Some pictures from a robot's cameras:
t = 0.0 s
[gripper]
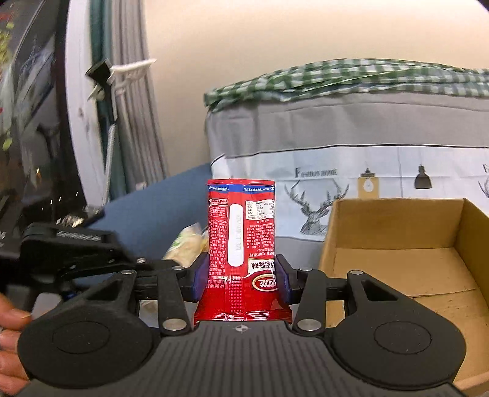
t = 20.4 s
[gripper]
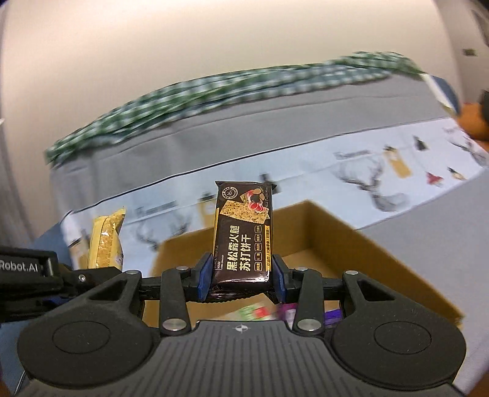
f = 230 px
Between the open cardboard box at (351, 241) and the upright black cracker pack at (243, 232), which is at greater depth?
open cardboard box
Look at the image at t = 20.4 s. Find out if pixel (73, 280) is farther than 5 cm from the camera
Yes.
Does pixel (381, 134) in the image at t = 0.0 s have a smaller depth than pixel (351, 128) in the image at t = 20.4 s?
Yes.
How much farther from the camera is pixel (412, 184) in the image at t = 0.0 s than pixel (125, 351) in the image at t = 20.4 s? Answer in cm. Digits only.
45.3
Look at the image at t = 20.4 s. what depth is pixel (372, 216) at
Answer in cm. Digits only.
53.4
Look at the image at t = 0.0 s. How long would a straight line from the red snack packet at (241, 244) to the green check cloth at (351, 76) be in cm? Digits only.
66.1
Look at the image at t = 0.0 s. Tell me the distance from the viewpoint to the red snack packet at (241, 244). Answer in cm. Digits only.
13.6
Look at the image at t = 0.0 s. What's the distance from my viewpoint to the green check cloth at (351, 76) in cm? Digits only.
54.5
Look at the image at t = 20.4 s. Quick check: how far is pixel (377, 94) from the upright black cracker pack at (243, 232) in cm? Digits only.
85.6
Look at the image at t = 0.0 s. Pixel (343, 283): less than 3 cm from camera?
No.
